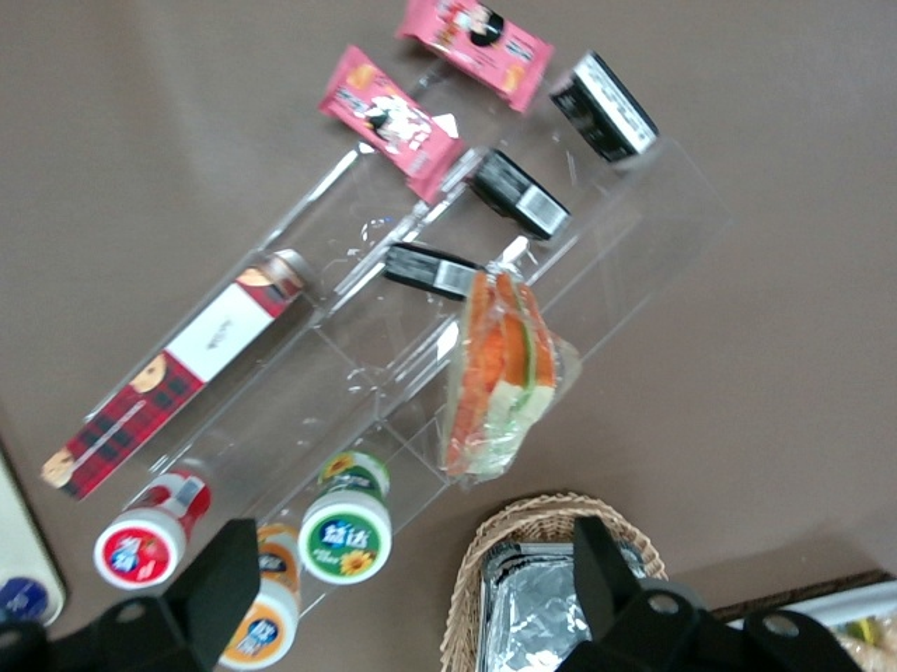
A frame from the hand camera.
How far laterally do the gripper fingers have to travel to be aligned with the sandwich?
=> right: 36 mm
How far ahead along the tool axis is the sandwich from the TCP?
=> 143 mm
Up-down offset from the TCP line to the sandwich, per the wrist camera?
=> up: 16 mm
